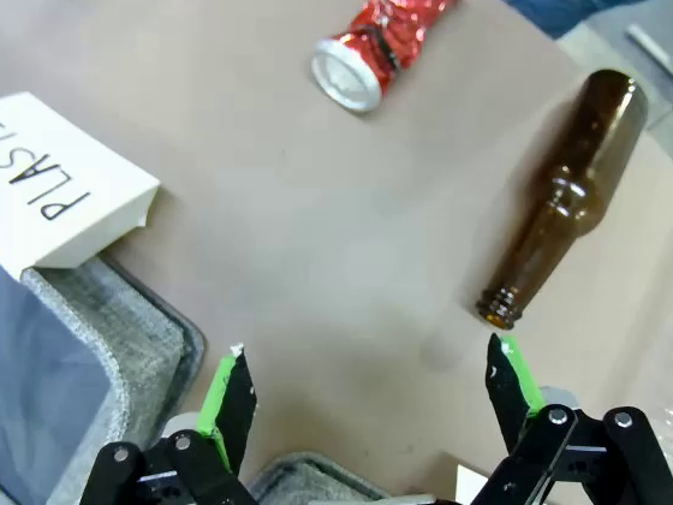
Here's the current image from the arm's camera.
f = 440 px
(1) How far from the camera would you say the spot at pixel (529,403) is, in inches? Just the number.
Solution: 4.0
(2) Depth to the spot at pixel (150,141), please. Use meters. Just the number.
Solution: 0.252
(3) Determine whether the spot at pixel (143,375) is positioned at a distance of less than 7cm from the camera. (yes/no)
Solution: no
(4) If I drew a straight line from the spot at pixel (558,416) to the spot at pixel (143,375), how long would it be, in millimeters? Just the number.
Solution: 147
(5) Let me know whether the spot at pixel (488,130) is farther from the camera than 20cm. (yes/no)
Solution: yes
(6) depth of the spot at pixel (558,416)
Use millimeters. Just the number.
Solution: 91
